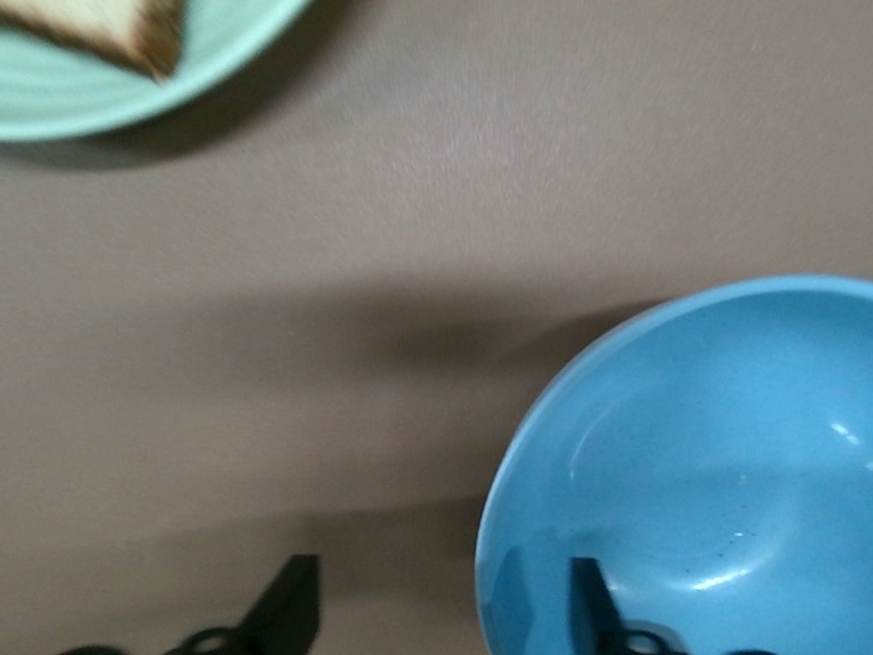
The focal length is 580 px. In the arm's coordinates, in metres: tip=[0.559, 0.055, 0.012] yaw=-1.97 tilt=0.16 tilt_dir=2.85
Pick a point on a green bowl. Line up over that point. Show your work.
Green bowl: pixel (57, 93)
Going straight down, the gripper lands at: (447, 539)
Offset right in the image ≈ -0.093 m
Offset up in the image ≈ 0.133 m
Image right, in the arm's axes = (cos(yaw), sin(yaw)) = (cos(-1.97), sin(-1.97)) = (-0.389, -0.921)
Image up, in the arm's axes = (-sin(yaw), cos(yaw)) = (0.921, -0.389)
Move = offset right × image right + offset up × image up = -0.093 × (-0.389, -0.921) + 0.133 × (0.921, -0.389) = (0.159, 0.034) m
New position = tip + move = (0.559, 0.055) + (0.159, 0.034) = (0.718, 0.089) m
Length of the move = √(0.159² + 0.034²) = 0.163 m
Lined up to begin with (within 0.02 m)? 0.163 ≥ 0.02, so no
